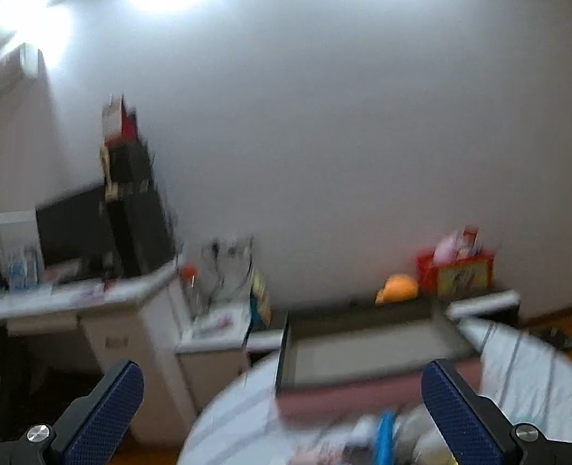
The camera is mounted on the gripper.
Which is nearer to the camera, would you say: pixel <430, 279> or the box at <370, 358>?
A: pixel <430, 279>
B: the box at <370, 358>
B: the box at <370, 358>
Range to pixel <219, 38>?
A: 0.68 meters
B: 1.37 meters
B: 1.37 meters
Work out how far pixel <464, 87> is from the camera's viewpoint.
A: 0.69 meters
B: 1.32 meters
B: 1.32 meters
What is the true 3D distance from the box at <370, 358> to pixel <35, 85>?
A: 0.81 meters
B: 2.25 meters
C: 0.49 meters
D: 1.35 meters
B: 2.25 meters
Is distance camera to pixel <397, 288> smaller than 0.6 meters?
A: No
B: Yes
A: No
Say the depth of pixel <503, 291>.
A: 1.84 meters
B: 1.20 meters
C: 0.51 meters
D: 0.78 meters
B: 1.20 meters
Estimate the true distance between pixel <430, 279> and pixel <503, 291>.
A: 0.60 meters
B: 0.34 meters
B: 0.34 meters
